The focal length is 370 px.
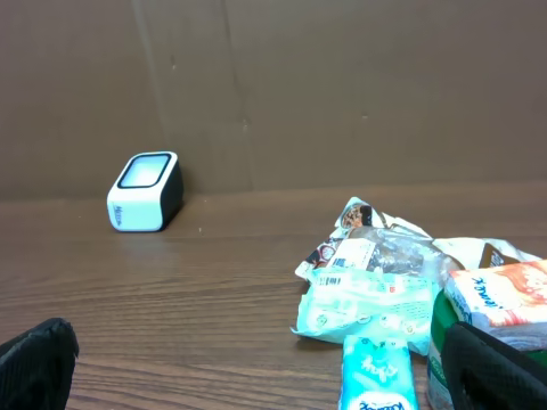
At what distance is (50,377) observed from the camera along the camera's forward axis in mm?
81

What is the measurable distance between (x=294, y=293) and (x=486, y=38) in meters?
0.425

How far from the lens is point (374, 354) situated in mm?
277

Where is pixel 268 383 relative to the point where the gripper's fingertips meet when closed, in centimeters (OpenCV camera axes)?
(-0.2, 10.9, 20.2)

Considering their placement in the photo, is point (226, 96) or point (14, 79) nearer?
point (226, 96)

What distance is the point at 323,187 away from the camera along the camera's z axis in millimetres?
631

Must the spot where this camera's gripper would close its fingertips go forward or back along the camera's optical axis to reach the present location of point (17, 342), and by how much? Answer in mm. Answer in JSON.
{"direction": "back", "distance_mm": 22}

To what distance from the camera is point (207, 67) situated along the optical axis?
0.580 metres

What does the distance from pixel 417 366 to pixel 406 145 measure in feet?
1.227

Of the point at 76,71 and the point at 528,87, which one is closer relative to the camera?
the point at 528,87

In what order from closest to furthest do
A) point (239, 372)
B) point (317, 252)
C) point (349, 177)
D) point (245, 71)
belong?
point (239, 372) → point (317, 252) → point (245, 71) → point (349, 177)

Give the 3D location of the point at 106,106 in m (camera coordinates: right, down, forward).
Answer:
(-0.294, -0.174, 0.644)

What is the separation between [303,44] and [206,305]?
39.0cm

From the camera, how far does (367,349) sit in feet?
0.926

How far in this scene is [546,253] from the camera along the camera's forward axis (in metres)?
0.401

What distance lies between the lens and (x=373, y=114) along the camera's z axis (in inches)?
22.33

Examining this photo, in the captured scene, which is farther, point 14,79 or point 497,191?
point 14,79

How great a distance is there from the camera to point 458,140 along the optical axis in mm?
562

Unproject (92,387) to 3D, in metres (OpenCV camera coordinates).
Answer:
(-0.155, 0.157, 0.312)

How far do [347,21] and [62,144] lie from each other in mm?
558

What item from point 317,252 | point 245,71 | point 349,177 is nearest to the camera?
point 317,252

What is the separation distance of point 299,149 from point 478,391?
1.794 feet

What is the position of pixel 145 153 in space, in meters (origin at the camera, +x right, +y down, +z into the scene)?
(-0.234, -0.095, 0.669)

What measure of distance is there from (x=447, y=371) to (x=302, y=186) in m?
0.550

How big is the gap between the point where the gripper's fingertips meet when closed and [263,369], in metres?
0.237

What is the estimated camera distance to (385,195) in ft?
1.887

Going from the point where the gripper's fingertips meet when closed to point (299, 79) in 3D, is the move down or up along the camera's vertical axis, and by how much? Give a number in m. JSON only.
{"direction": "up", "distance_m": 0.226}
